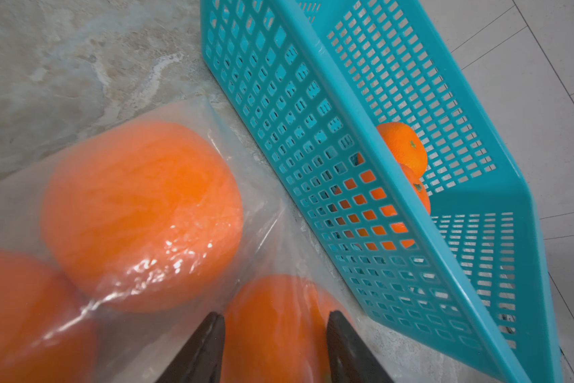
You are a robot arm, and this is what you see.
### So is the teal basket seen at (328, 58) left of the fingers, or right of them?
right

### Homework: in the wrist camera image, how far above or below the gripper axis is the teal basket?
up by 9.1 cm

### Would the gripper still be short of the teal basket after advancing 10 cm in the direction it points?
nope

